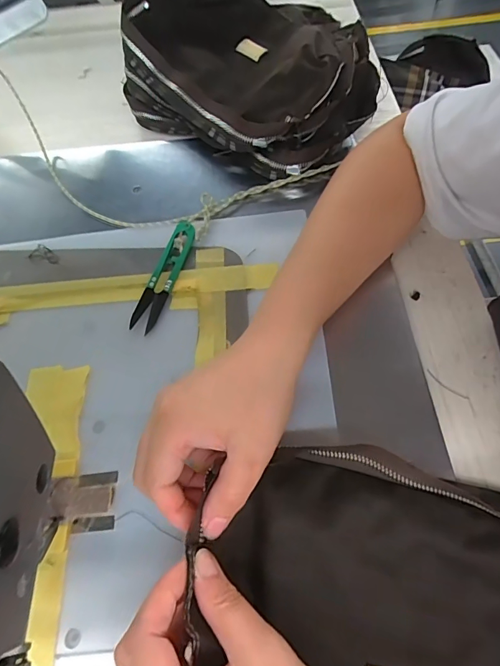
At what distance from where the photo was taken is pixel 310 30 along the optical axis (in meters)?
0.393

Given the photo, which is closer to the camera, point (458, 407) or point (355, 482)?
point (355, 482)

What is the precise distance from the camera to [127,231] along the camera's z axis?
37.9 cm

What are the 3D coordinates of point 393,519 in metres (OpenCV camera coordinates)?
(0.082, 0.105, 0.243)

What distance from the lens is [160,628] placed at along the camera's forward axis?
0.198 metres

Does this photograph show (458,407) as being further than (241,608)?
Yes

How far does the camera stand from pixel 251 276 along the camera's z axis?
0.344 metres

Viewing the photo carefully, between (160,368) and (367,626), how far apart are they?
201mm

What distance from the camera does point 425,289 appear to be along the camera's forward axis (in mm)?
341

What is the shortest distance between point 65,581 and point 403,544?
0.199m

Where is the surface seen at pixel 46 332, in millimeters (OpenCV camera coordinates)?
(-164, -2, 340)

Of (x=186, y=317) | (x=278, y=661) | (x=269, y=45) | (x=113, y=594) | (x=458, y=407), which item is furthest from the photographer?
(x=269, y=45)

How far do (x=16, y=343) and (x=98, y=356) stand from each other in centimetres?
7.2

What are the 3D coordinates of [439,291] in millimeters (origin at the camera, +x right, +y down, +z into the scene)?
(159, -36, 340)

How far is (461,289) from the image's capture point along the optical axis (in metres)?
0.340

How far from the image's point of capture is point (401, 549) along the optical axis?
0.780 feet

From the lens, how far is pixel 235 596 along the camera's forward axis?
0.215 metres

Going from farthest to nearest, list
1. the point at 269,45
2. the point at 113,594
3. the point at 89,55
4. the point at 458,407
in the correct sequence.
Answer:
the point at 89,55 → the point at 269,45 → the point at 458,407 → the point at 113,594

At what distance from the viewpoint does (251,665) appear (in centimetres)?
18.9

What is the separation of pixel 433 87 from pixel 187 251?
1.789ft

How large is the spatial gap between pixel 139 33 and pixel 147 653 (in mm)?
520

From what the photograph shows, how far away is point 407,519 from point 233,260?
22.7cm

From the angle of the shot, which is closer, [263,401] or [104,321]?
[263,401]
